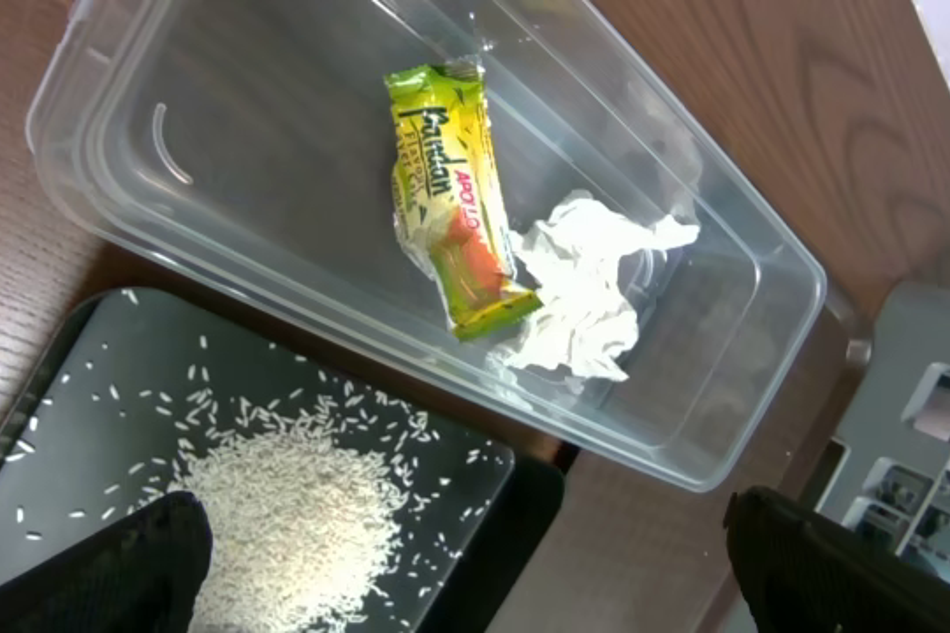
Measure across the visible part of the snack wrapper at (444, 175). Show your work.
Physical size ≈ 12.7 cm
Opposite edges: (417, 67), (485, 333)
Apparent size = √((485 − 417)² + (333 − 67)²) = 275 px
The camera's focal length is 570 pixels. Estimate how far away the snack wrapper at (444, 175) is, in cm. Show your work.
Depth = focal length × physical size / apparent size = 570 × 12.7 / 275 = 26.3 cm
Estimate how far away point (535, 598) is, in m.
0.416
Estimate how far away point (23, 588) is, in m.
0.062
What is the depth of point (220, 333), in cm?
25.6
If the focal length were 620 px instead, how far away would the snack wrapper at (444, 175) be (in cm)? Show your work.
Depth = focal length × physical size / apparent size = 620 × 12.7 / 275 = 28.6 cm
